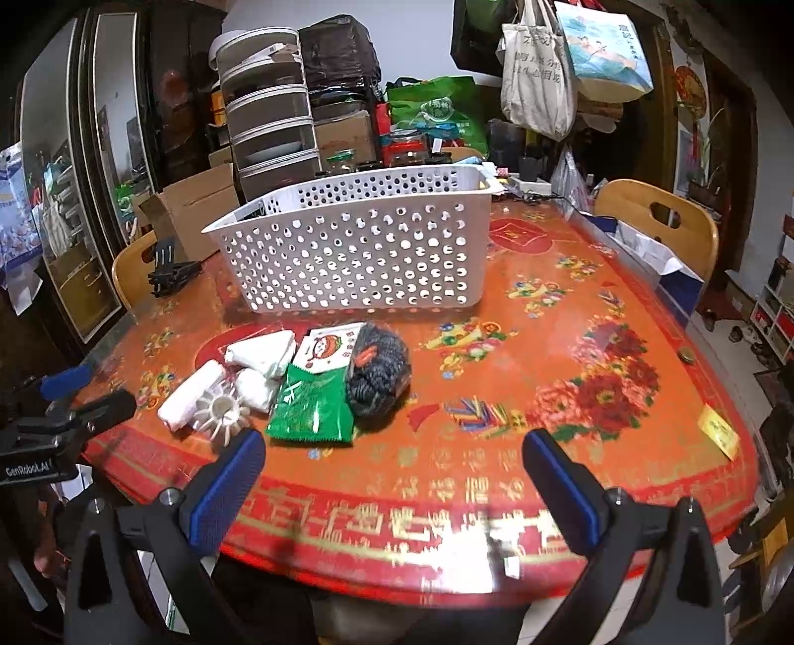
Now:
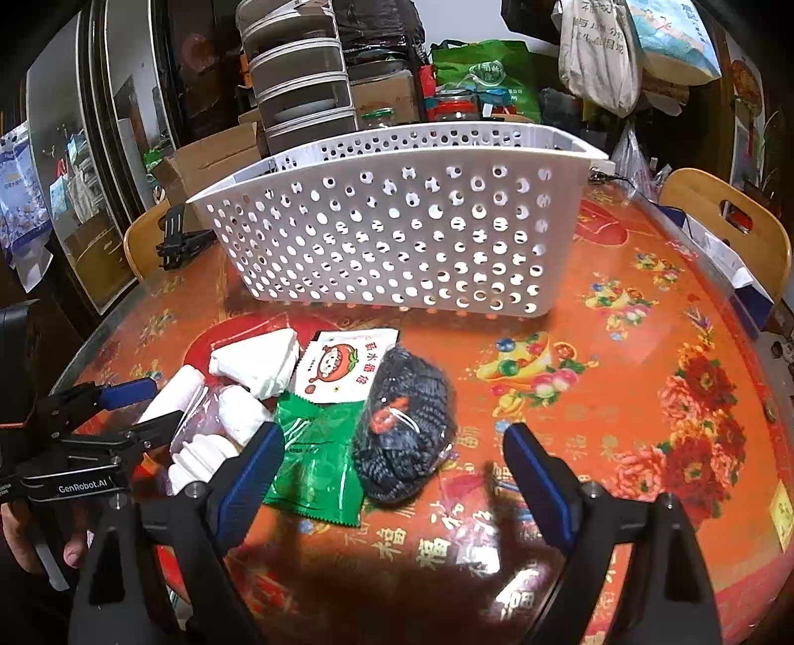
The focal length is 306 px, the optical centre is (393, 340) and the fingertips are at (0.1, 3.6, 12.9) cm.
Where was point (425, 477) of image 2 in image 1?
[394, 398]
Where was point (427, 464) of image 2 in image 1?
[393, 383]
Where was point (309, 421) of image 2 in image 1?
[309, 383]
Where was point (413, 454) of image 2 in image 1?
[383, 377]
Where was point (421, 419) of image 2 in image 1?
[385, 356]
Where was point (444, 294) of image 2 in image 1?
[400, 295]
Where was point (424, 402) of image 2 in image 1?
[387, 348]
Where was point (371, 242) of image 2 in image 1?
[347, 261]
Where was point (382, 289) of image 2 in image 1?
[355, 295]
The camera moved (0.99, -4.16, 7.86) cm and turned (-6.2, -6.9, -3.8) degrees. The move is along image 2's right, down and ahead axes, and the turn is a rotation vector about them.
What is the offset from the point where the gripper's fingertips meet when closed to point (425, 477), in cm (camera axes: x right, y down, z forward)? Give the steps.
Same point in image 1: (394, 398)
Lens distortion: too large to triangulate
Estimated depth ≈ 12.1 cm
Right of the camera ≈ 1.3 cm
Down from the camera ≈ 5.8 cm
From the fingertips = (right, down, depth) − fingertips = (1.3, 5.8, 12.1) − (0.1, 3.6, 12.9) = (1.2, 2.2, -0.8) cm
Between the fingers? no
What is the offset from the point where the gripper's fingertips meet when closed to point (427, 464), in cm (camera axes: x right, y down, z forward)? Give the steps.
Same point in image 1: (393, 383)
Lens distortion: too large to triangulate
Estimated depth ≈ 11.8 cm
Right of the camera ≈ 1.4 cm
Down from the camera ≈ 5.1 cm
From the fingertips = (right, down, depth) − fingertips = (1.4, 5.1, 11.8) − (0.1, 3.6, 12.9) = (1.3, 1.5, -1.1) cm
Between the fingers? maybe
